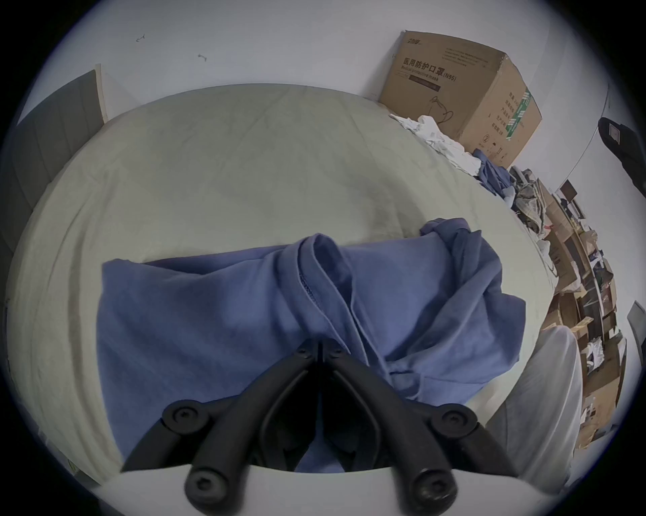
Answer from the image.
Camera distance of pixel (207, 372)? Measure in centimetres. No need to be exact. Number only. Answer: 10
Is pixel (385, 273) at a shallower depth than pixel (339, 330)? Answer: no
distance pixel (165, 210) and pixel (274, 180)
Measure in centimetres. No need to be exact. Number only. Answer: 13
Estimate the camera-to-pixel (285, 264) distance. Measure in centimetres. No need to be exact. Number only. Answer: 13
